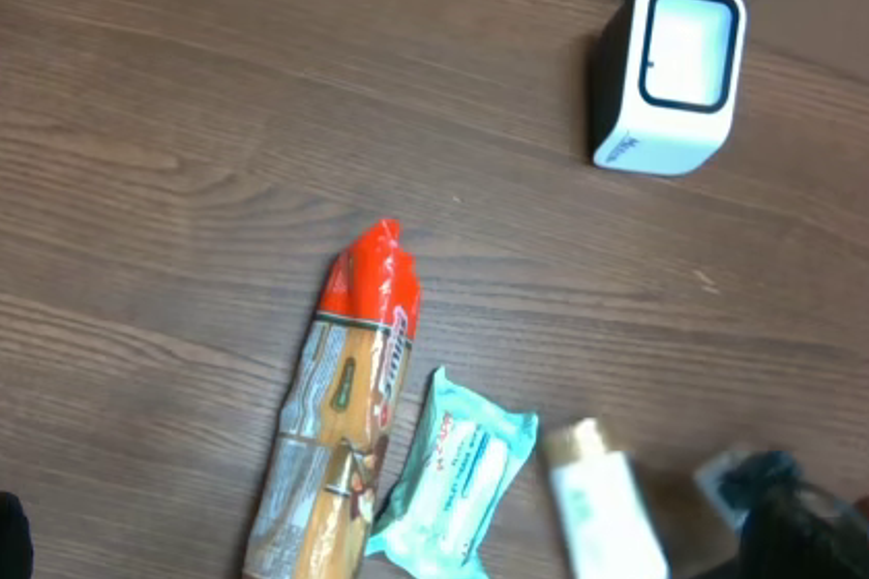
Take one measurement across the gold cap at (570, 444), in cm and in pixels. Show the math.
Real size ≈ 4.0 cm
Opposite edges: (547, 454), (601, 433)
Apparent size = √((601 − 547)² + (454 − 433)²) = 58 px
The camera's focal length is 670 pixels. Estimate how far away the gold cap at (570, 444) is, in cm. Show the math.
Distance = focal length × real size / apparent size = 670 × 4.0 / 58 = 46.2 cm
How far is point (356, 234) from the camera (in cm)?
48.2
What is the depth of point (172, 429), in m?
0.430
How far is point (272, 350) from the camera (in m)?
0.453
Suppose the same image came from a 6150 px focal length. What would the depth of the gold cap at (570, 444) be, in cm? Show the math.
Distance = focal length × real size / apparent size = 6150 × 4.0 / 58 = 424.1 cm
